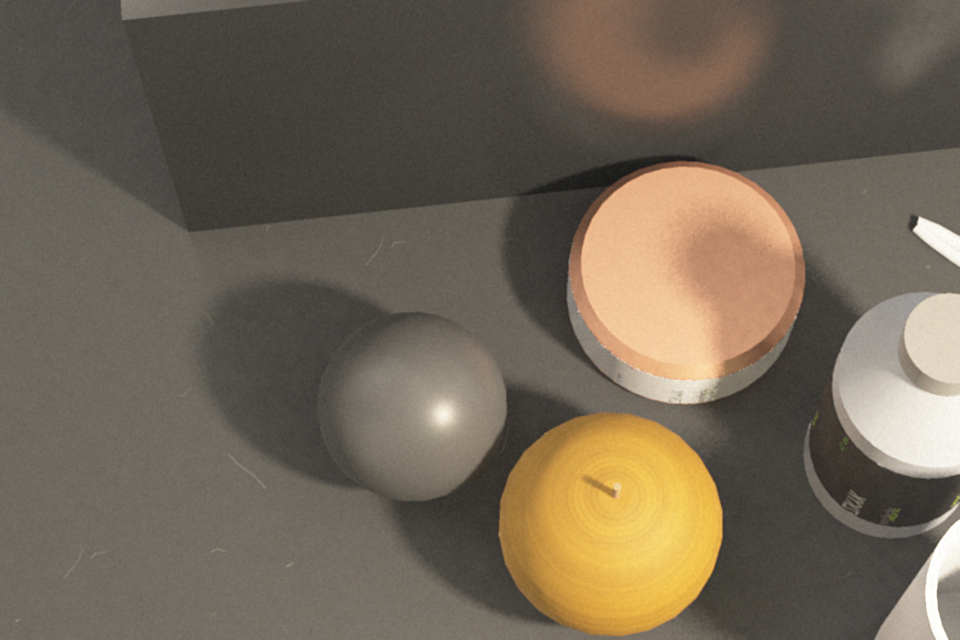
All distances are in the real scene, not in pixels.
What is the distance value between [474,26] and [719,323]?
15.1 centimetres

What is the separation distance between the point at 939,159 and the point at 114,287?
317mm

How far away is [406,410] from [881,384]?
0.521ft

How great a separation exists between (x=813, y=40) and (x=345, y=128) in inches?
6.45

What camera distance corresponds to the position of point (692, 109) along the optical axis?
827mm

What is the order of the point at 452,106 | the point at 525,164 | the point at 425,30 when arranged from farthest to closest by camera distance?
the point at 525,164
the point at 452,106
the point at 425,30

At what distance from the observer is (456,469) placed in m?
0.796

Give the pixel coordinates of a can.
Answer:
(684, 282)

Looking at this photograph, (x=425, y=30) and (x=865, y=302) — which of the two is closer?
(x=425, y=30)

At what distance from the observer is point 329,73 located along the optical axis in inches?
30.23

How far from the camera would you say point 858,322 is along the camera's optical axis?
30.26 inches

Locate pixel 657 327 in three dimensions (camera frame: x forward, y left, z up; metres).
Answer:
(0.825, -0.063, -0.003)

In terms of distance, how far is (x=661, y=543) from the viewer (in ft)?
2.513

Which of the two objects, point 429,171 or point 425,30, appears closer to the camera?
point 425,30

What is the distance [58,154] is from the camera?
0.888m

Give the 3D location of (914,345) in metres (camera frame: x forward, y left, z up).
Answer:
(0.726, -0.136, -0.008)

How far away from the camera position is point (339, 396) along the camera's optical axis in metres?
0.795

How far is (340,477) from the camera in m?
0.843
